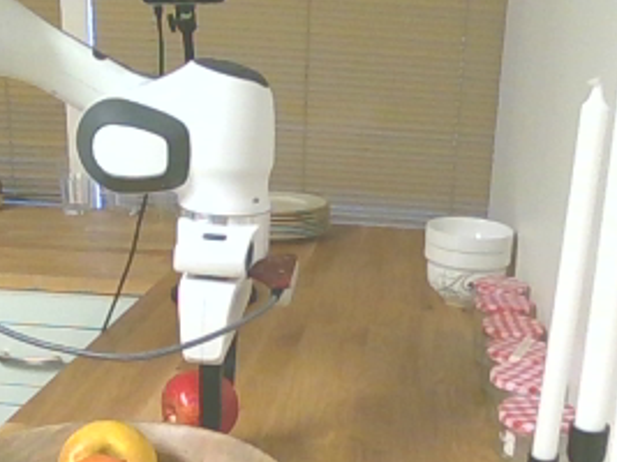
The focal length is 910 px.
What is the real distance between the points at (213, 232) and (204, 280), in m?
0.050
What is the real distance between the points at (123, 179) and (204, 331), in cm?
15.3
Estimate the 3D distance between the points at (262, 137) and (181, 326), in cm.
18.3
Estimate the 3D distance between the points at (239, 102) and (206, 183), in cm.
7.7
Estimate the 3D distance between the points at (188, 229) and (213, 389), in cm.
15.7
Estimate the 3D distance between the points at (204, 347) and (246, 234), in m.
0.110
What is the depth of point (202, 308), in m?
0.792
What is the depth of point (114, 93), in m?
0.802
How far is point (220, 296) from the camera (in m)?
0.791
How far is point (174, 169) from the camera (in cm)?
79.8
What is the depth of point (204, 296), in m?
0.791
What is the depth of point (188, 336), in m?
0.798
